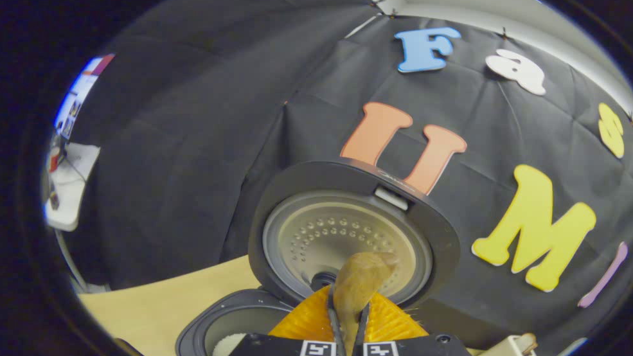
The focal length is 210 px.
- Pixel (x=360, y=108) — depth (cm)? A rough figure will do.
= 69
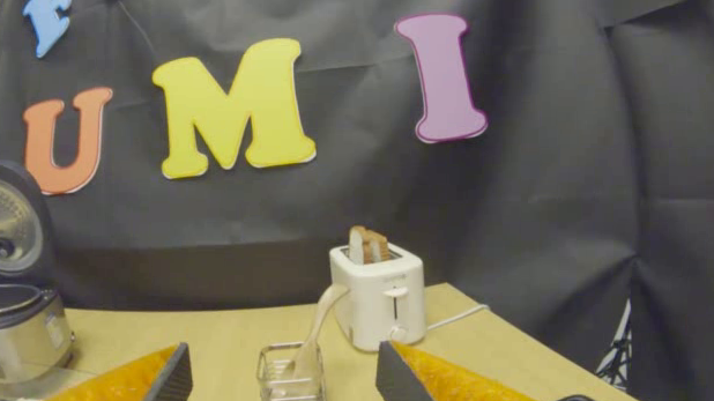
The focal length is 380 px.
- Pixel (x=71, y=49) — depth (cm)? A rough figure will do.
= 80
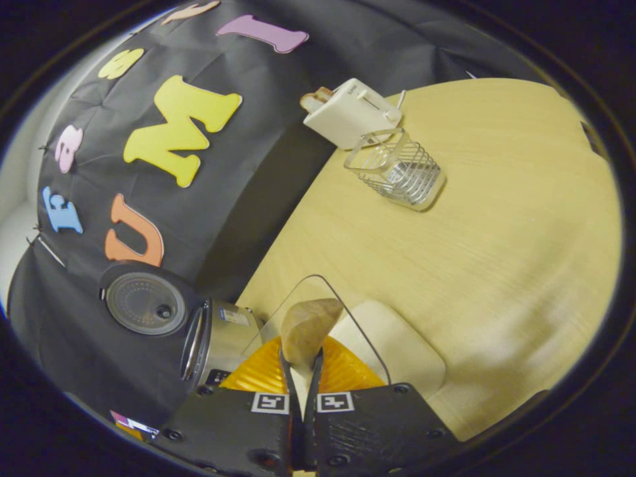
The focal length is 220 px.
- Pixel (x=335, y=220) — depth (cm)? A rough figure will do.
= 49
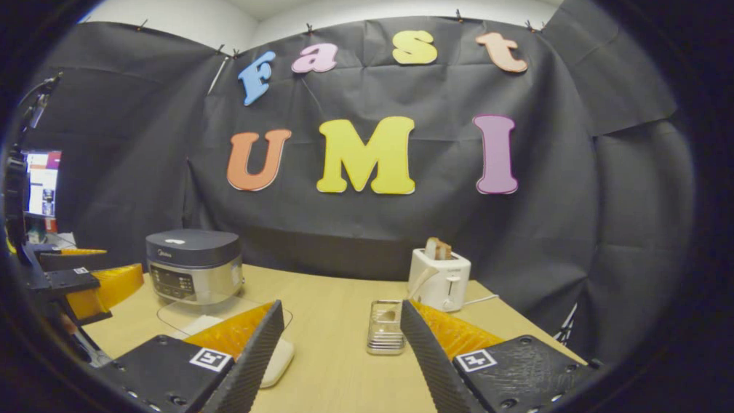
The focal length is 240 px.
- Pixel (x=504, y=221) — depth (cm)? A rough figure will do.
= 73
